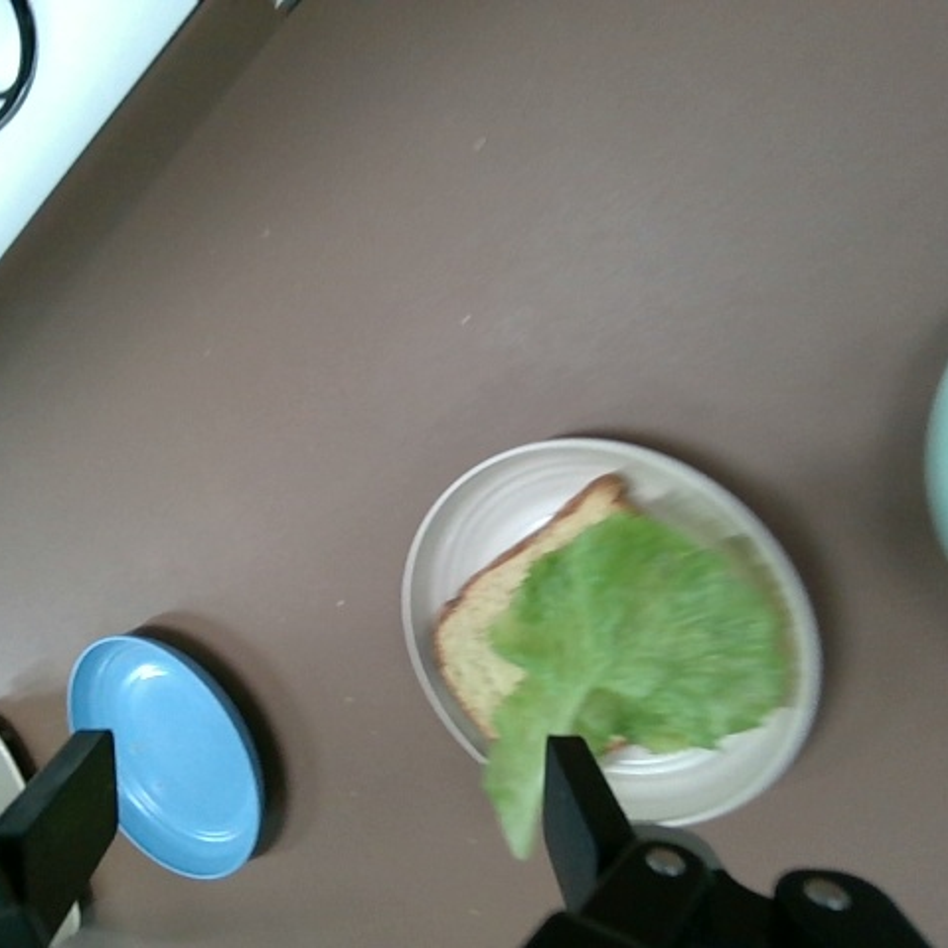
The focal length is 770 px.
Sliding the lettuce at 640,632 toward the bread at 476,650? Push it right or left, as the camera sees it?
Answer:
Left.
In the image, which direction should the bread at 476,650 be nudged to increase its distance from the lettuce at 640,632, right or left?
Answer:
Left.
